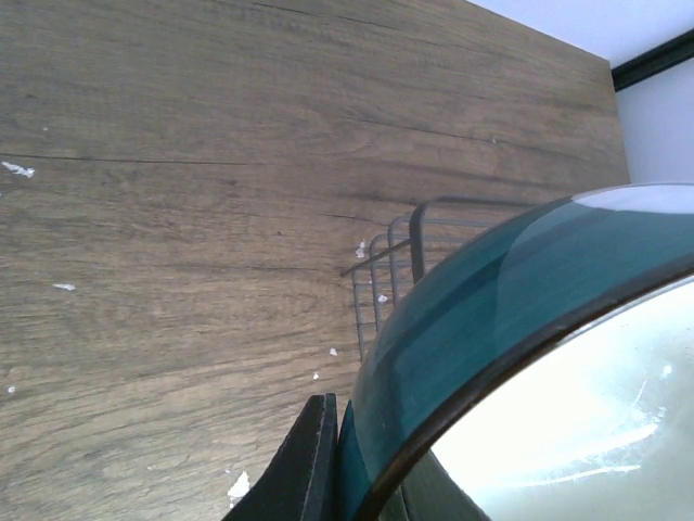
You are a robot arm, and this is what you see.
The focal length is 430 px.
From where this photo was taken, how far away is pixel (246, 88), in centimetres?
32.1 centimeters.

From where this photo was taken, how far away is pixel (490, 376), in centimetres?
6.1 centimeters.

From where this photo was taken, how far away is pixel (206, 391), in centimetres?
27.6 centimeters.

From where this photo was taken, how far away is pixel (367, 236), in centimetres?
36.1 centimeters.

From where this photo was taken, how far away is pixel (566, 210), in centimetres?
8.1 centimeters.

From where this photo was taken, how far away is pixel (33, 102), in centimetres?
24.7 centimeters.

